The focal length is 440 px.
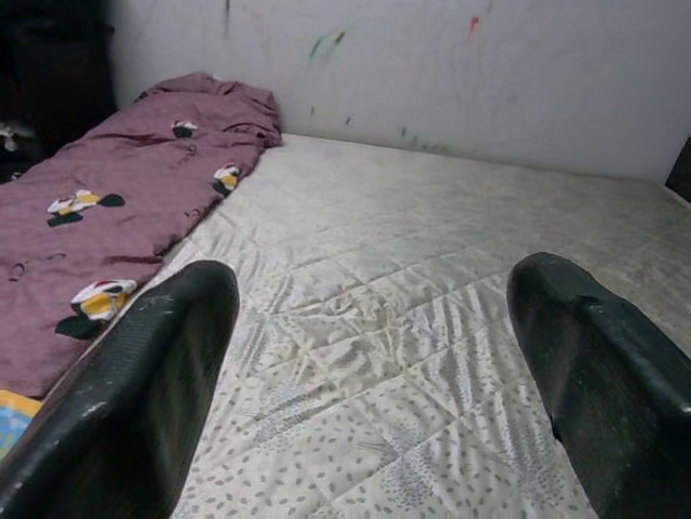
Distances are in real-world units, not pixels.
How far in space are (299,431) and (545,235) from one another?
28.73 inches

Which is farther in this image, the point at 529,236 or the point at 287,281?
the point at 529,236

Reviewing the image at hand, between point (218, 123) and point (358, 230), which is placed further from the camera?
point (218, 123)

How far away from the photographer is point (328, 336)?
629mm

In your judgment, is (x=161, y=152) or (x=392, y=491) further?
(x=161, y=152)

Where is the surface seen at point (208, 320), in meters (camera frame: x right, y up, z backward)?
(-0.027, -0.011, -0.084)

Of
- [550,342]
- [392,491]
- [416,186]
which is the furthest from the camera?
[416,186]

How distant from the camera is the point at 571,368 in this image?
7.5 cm

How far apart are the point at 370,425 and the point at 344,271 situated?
0.314 meters

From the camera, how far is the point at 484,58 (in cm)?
123.6

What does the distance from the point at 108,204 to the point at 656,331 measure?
0.932 metres

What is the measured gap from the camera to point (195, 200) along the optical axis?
89.3cm

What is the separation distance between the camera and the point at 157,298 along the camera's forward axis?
7.6 cm

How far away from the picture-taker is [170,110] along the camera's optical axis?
3.864ft

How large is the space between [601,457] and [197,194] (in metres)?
0.933

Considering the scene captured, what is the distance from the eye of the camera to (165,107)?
1.184 m

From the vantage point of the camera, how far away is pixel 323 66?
1292 mm

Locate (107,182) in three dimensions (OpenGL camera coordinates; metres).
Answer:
(-0.500, 0.165, -0.907)

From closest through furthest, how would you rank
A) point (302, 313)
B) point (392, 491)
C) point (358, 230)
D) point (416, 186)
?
1. point (392, 491)
2. point (302, 313)
3. point (358, 230)
4. point (416, 186)

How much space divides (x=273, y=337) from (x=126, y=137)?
75.2cm

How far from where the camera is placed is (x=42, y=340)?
0.540 metres

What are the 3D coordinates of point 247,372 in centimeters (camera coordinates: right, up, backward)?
(-12.7, -14.1, -55.8)

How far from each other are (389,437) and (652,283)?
66.4 centimetres
